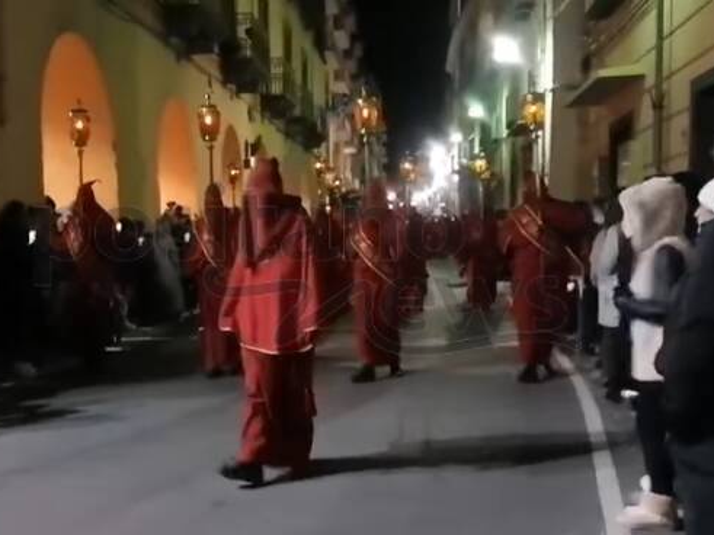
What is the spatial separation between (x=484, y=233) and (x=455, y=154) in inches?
1892

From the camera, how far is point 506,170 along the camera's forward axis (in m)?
42.7

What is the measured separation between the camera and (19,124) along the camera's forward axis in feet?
48.2

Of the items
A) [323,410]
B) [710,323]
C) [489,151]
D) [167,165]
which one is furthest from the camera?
[489,151]

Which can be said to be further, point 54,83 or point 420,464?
point 54,83

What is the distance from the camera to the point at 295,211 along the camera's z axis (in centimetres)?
734

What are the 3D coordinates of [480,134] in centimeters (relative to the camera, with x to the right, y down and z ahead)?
(566, -610, 5277)

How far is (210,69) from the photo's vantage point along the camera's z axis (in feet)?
87.0

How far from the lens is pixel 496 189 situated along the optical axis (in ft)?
150

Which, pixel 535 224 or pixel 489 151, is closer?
pixel 535 224

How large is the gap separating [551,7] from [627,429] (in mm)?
20214

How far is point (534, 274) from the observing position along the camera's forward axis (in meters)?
11.5

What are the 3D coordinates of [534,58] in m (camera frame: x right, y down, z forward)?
(4.84, -5.70, 31.50)

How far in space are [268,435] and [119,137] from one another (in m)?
12.5

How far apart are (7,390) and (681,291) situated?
924 cm

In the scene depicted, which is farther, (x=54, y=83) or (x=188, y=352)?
(x=54, y=83)

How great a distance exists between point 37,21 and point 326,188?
30.5 metres

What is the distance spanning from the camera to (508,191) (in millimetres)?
42107

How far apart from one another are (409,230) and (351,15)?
56.2m

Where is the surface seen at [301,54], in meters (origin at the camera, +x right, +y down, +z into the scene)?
(-2.17, -8.35, 44.89)

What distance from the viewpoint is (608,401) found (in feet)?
32.5

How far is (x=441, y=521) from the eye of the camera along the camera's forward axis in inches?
243

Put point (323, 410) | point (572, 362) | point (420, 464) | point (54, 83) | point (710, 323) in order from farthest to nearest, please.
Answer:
point (54, 83)
point (572, 362)
point (323, 410)
point (420, 464)
point (710, 323)
